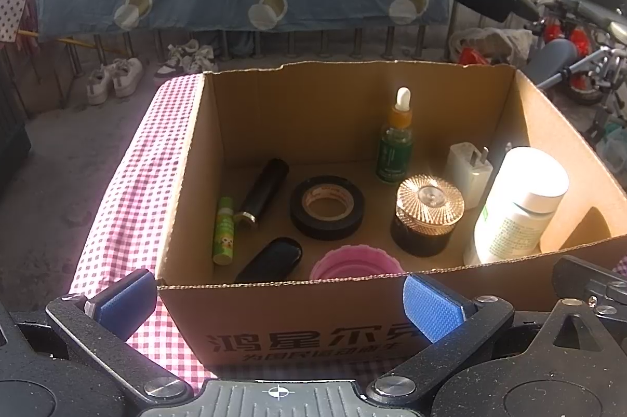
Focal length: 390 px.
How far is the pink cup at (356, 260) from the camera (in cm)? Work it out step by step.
True span ≈ 5.6 cm
Endpoints: (315, 263), (395, 258)
Span in the image = √((395 − 315)² + (263 − 258)²) = 80 px
Distance = focal length × true span / span in the image = 390 × 5.6 / 80 = 27.3 cm
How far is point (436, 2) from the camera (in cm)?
135.3
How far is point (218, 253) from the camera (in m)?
0.284
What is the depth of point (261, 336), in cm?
19.8
